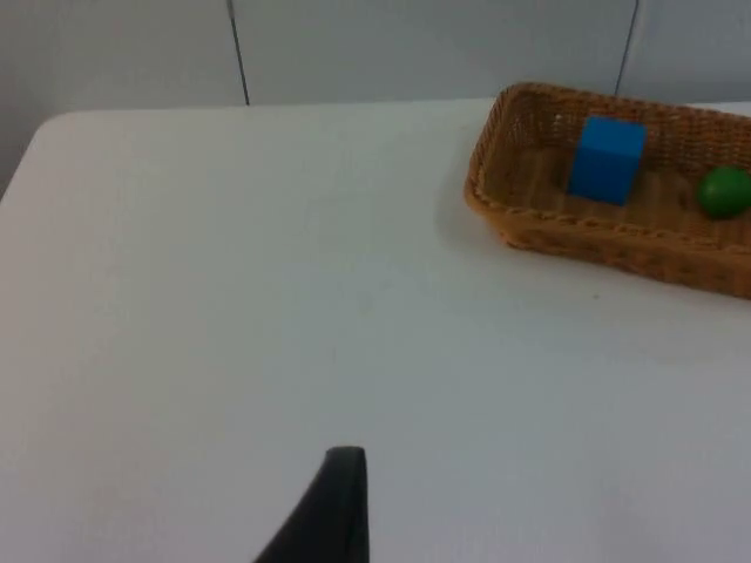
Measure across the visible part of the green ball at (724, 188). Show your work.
Physical span ~ 4.1 cm
Edges: (724, 167), (724, 217)
Apparent span = 217 - 167 = 50 px
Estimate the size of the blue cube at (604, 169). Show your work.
Physical span ~ 6.8 cm
Edges: (597, 199), (617, 121)
Apparent span = sqrt((617 - 597)**2 + (199 - 121)**2) = 81 px
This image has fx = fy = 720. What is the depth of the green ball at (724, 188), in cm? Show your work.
Depth = focal length * physical span / apparent span = 720 * 4.1 / 50 = 59.0 cm
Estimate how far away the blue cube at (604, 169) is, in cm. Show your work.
Depth = focal length * physical span / apparent span = 720 * 6.8 / 81 = 60.4 cm
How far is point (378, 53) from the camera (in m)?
0.742
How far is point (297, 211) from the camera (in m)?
0.646
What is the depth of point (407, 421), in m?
0.486
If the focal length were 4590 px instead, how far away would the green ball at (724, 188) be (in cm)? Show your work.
Depth = focal length * physical span / apparent span = 4590 * 4.1 / 50 = 376.4 cm
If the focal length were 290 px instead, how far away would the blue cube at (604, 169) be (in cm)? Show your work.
Depth = focal length * physical span / apparent span = 290 * 6.8 / 81 = 24.3 cm
